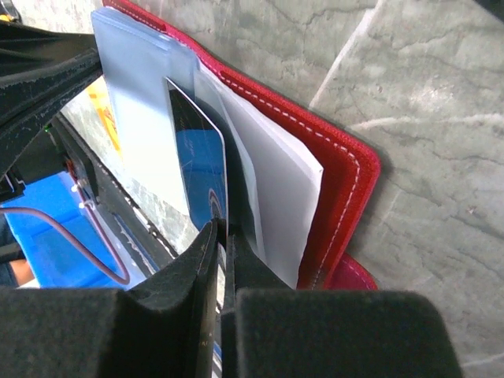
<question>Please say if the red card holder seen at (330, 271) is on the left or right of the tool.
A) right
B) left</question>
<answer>A) right</answer>
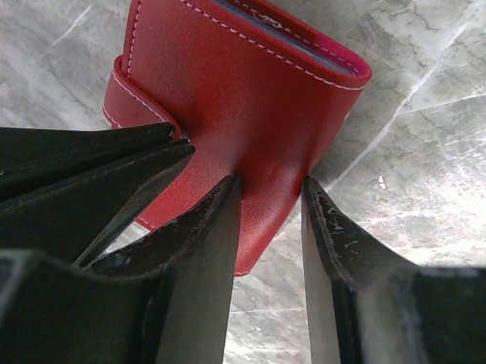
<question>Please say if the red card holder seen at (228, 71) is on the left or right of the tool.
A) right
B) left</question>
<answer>B) left</answer>
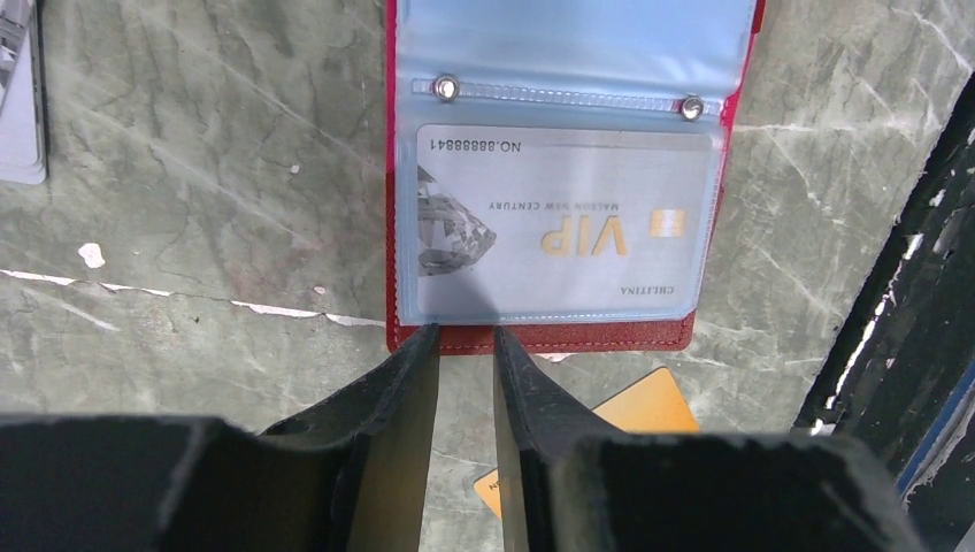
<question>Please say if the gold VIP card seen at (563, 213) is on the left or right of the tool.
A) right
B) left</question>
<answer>A) right</answer>
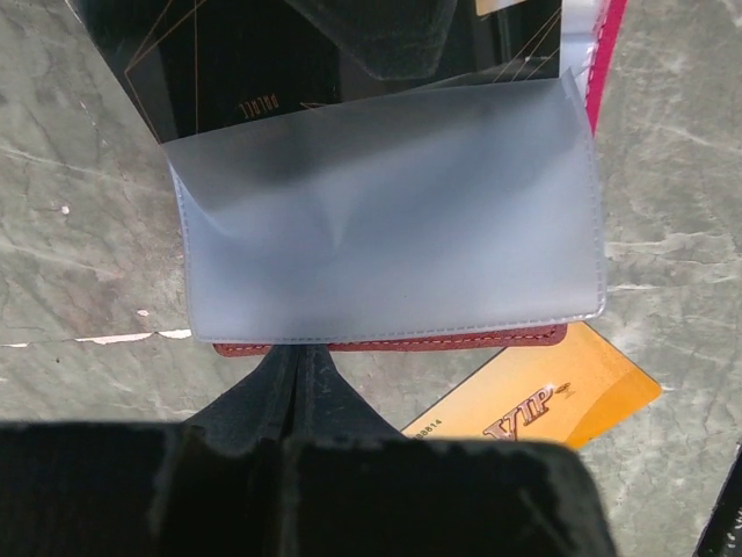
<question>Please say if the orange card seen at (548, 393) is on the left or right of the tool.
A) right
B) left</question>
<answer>A) right</answer>
